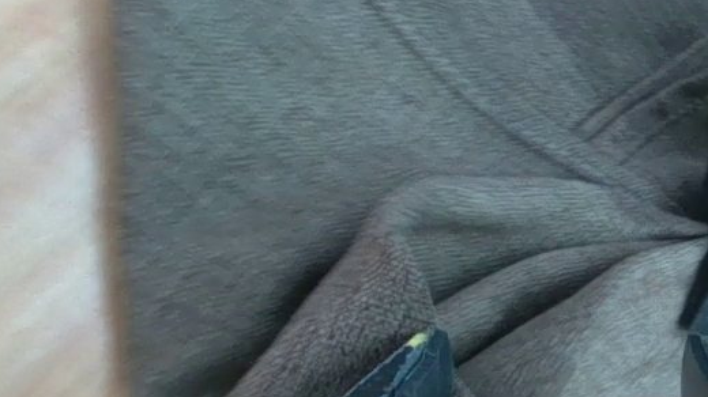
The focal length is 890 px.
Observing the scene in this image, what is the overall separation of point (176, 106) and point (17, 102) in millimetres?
27

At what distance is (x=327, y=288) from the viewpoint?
0.18 m

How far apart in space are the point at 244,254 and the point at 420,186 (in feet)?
0.14

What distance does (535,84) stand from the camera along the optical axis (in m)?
0.22

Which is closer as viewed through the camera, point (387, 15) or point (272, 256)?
point (272, 256)

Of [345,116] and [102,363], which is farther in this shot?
[345,116]

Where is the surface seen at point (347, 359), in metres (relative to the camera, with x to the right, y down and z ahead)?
(-0.001, 0.032, 0.180)

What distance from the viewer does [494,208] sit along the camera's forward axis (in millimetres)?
208

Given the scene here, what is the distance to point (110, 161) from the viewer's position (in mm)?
183

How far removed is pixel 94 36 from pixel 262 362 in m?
0.07

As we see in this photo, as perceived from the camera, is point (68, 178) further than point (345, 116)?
No

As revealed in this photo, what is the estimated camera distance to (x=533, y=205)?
0.697 feet

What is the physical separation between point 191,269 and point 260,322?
1.7 centimetres

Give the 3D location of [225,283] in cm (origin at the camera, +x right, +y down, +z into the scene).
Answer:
(-2.4, 1.7, 18.5)

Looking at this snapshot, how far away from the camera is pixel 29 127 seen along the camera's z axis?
17.8 centimetres

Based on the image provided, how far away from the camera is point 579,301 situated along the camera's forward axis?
19.9cm

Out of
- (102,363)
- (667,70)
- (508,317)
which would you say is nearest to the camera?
(102,363)

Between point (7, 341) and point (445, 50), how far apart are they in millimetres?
110

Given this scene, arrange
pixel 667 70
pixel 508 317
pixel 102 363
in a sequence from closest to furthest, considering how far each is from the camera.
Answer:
1. pixel 102 363
2. pixel 508 317
3. pixel 667 70

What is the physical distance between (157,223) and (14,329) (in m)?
0.03

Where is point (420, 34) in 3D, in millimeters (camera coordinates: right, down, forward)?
(16, -38, 212)

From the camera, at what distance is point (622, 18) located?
0.24 m

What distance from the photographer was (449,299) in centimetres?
20.0
